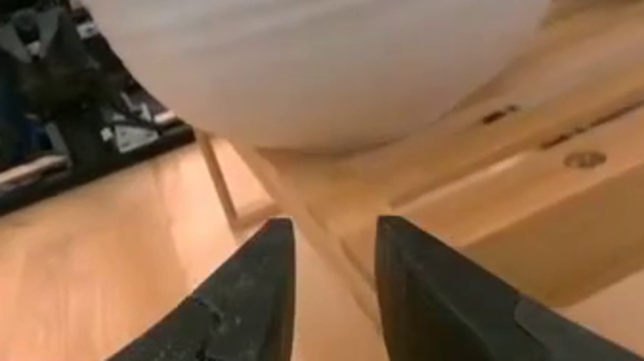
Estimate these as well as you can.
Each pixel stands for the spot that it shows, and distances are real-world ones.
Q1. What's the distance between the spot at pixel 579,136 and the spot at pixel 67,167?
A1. approximately 69.0 centimeters

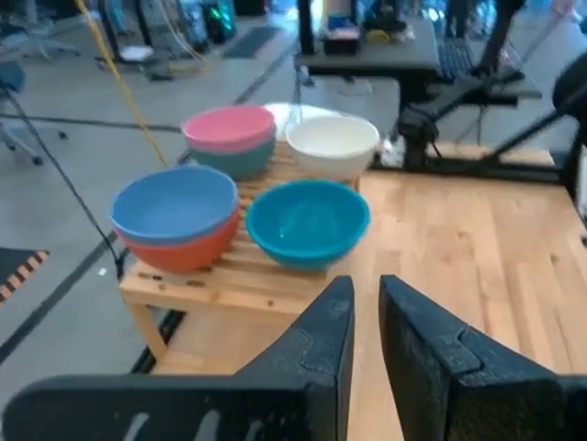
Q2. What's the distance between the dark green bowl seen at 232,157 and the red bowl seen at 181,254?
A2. approximately 20.9 centimeters

